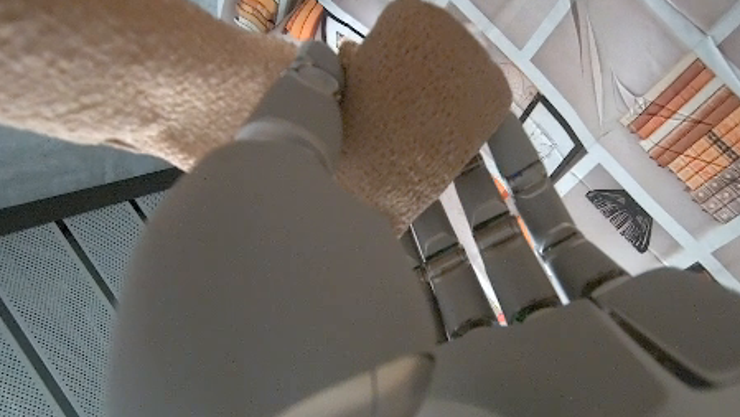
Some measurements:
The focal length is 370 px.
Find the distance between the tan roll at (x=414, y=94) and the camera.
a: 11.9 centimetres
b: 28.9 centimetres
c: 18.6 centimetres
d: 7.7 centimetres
a
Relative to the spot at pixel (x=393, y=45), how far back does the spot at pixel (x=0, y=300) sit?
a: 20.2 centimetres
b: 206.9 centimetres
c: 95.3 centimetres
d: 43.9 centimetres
c
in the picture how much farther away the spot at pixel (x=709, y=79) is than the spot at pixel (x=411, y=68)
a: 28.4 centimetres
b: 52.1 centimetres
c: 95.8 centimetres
a
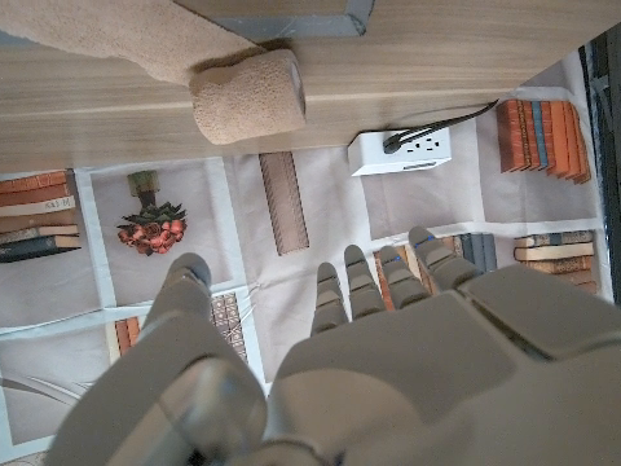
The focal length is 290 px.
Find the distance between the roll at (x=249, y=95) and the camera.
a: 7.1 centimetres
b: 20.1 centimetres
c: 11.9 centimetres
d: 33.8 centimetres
b
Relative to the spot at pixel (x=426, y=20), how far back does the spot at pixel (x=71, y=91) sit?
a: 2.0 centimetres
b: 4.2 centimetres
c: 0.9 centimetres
b
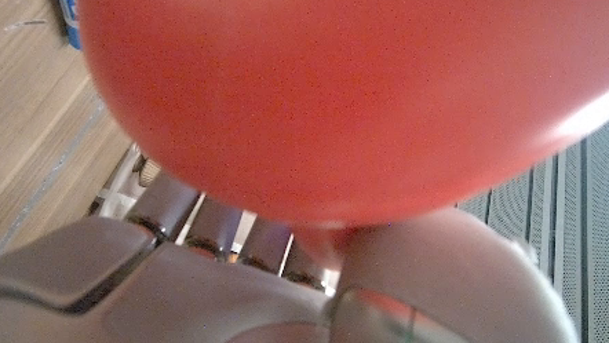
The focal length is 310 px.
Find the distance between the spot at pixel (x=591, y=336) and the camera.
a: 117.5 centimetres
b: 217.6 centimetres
a
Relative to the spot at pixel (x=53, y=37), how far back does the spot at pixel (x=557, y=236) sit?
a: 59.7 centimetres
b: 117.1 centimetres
b
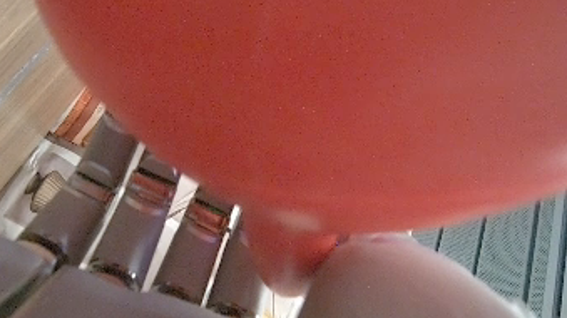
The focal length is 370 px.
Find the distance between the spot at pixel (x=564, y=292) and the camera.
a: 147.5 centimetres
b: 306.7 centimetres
a
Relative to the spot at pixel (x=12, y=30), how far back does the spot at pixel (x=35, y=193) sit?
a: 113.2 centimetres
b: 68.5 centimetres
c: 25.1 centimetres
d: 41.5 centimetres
c
